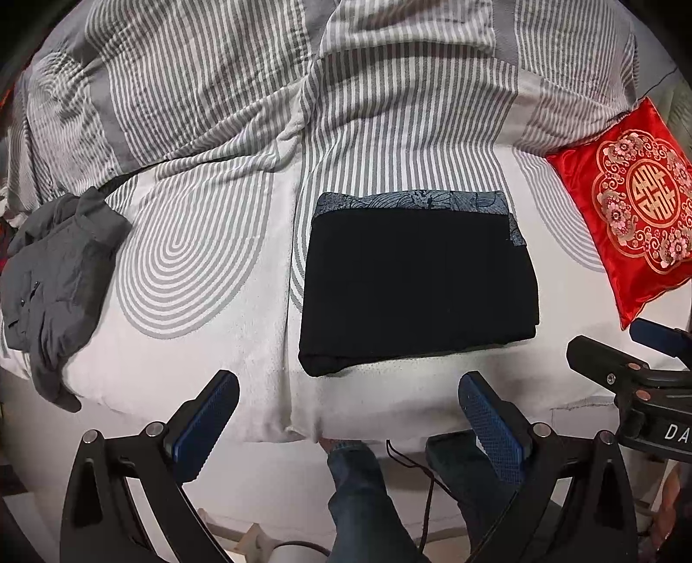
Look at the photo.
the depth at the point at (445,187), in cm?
38.9 cm
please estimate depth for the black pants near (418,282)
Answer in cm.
27.4 cm
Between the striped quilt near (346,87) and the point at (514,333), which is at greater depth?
The striped quilt near (346,87)
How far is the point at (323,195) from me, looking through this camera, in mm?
320 mm
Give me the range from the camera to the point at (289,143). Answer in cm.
40.0 cm
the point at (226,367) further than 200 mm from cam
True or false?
True
